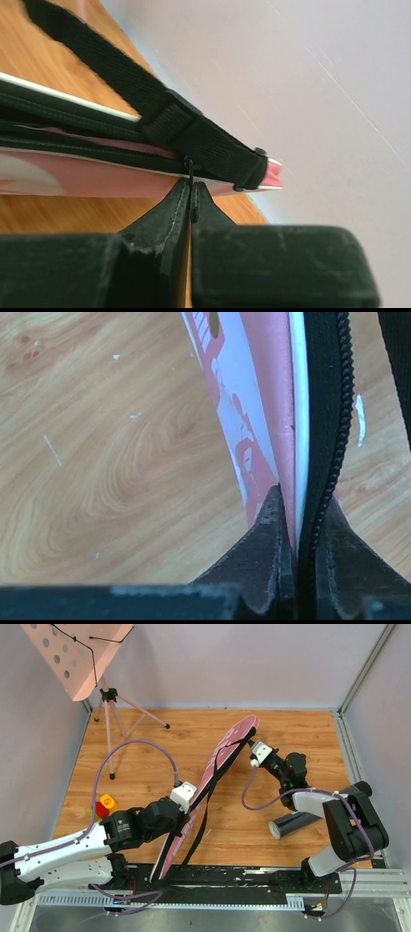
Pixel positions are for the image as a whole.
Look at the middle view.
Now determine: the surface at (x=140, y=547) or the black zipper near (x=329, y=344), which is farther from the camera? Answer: surface at (x=140, y=547)
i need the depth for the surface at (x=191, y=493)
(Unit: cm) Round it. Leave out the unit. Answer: 30
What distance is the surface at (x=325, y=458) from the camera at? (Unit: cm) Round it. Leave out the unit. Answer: 10
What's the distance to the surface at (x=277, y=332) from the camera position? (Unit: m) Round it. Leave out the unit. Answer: 0.10
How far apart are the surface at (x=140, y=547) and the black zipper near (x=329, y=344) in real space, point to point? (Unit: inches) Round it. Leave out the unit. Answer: 9
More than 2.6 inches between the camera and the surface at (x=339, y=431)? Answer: yes
